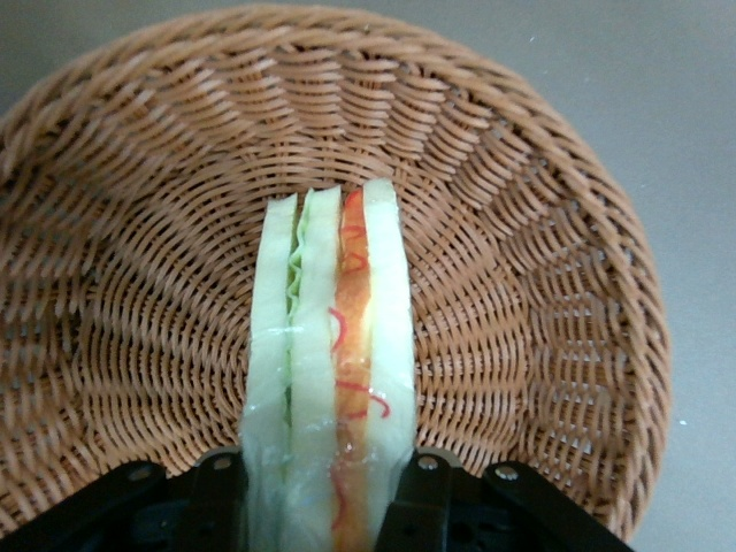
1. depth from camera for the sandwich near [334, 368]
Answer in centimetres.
Around 12.5 centimetres.
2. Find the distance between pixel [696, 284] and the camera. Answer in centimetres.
It's roughly 23.1 centimetres from the lens.
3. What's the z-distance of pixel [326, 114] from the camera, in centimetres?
It's about 18.6 centimetres away.
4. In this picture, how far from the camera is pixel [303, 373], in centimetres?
Close to 12.6 centimetres.
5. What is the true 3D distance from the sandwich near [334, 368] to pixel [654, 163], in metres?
I get 0.200 metres.
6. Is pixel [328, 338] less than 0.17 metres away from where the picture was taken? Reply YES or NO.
YES.
